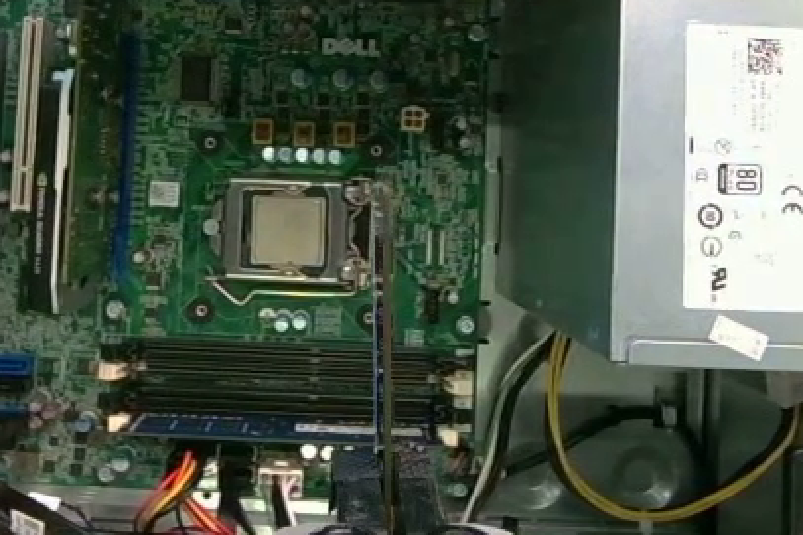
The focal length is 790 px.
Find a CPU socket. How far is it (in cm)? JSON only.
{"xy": [285, 228], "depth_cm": 34.6}
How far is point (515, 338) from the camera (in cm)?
35.8
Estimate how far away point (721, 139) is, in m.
0.21
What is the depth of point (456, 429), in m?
0.35
